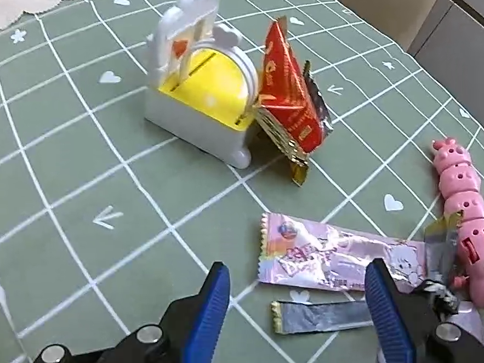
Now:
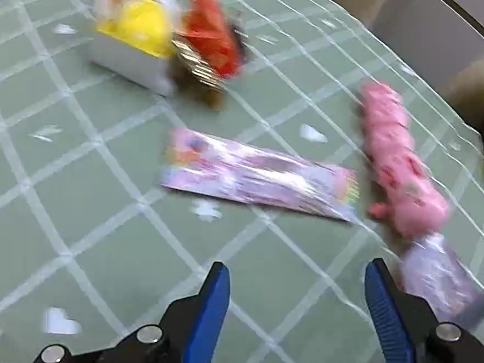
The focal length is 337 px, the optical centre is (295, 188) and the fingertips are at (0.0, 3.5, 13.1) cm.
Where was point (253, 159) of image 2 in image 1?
[346, 245]
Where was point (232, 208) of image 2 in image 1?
[324, 296]
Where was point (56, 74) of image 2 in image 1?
[103, 136]
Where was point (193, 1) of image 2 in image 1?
[265, 58]
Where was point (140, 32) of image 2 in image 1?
[208, 94]
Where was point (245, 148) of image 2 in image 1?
[334, 231]
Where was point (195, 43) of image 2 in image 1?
[279, 114]
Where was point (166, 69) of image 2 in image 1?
[243, 140]
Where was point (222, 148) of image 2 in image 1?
[312, 233]
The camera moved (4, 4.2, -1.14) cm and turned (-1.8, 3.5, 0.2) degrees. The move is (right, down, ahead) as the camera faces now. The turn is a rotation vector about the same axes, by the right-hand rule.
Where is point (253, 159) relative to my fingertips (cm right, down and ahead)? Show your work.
In image 1: (346, 245)
Lens distortion: small
With the camera's turn undone = (346, 245) rotated by (1.8, -3.5, -0.2) degrees = (325, 234)
Disparity in y = 234 - 159 = 75 px
Pixels from centre = 234 - 188 = 46 px
Depth = (focal length * move down - pixels from centre * move ahead) / disparity = (337 * 4.2 - 46 * (-1.14)) / 75 = (1415.4 - (-52.44)) / 75 = 1467.84 / 75 = 19.6 cm
Right of the camera = (x - centre x) * depth / focal length = (253 - 295) * 19.6 / 337 = -2.4 cm
Down from the camera = (y - centre y) * depth / focal length = (159 - 188) * 19.6 / 337 = -1.7 cm
From the fingertips = (right, down, depth) - fingertips = (-2.4, -1.7, 19.6) - (0.0, 3.5, 13.1) = (-2.4, -5.2, 6.5) cm
Between the fingers? no
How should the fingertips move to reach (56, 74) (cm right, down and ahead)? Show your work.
In image 1: (103, 136)
Lens distortion: too large to triangulate
Estimated depth ~ 17.4 cm
Right of the camera ~ -16.0 cm
Down from the camera ~ -7.7 cm
From the fingertips = (right, down, depth) - fingertips = (-16.0, -7.7, 17.4) - (0.0, 3.5, 13.1) = (-16.0, -11.2, 4.3) cm
Between the fingers? no
